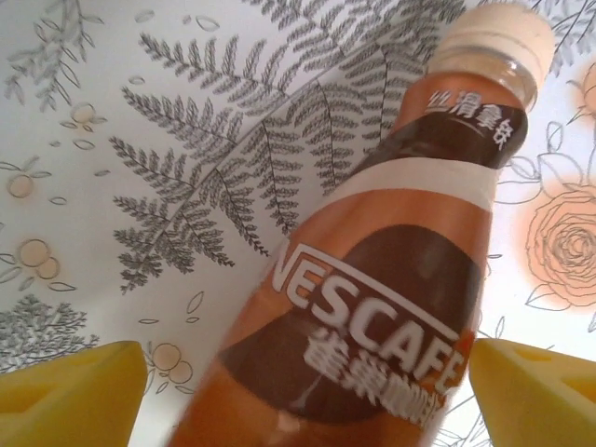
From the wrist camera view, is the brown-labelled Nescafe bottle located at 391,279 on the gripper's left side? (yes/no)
No
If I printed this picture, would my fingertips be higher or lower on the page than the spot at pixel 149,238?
Lower
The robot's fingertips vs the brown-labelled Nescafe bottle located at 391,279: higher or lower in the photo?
Lower
